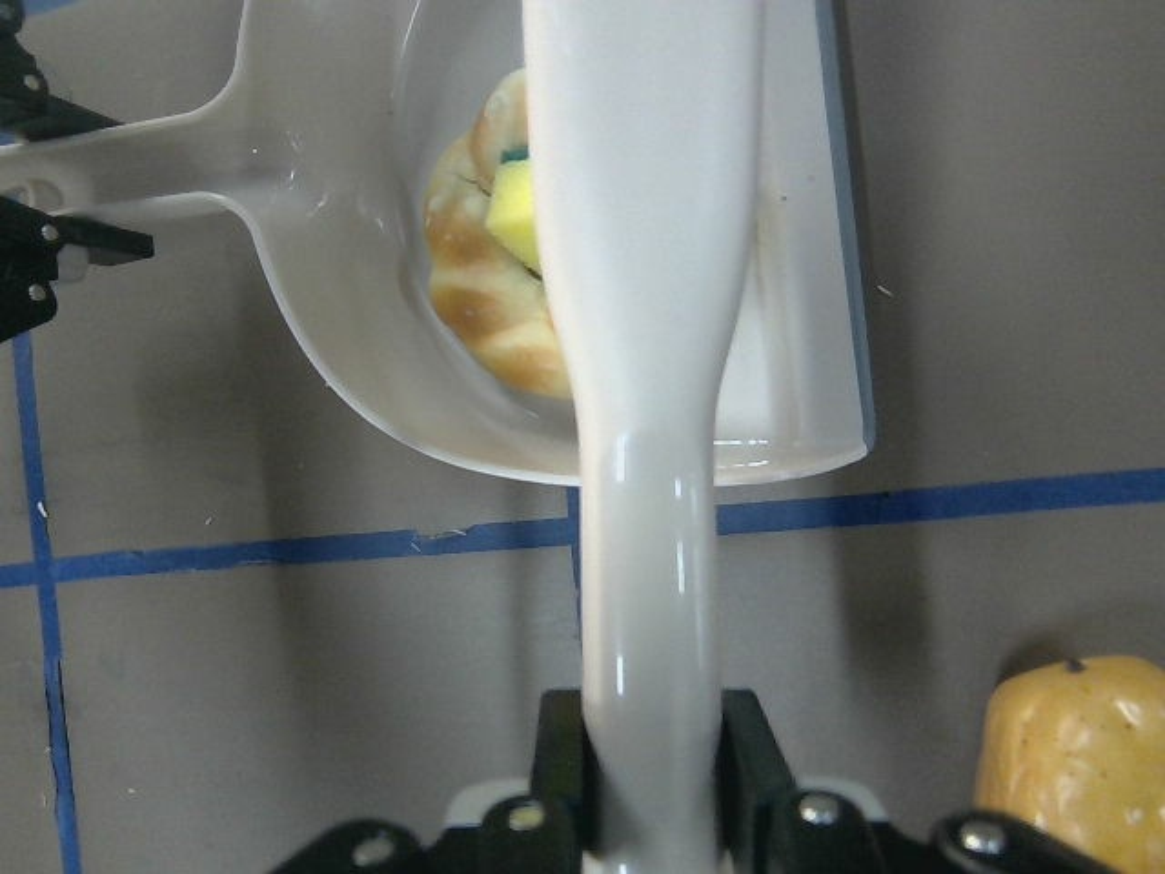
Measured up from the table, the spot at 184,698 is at 0 cm.
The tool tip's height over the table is 12 cm.
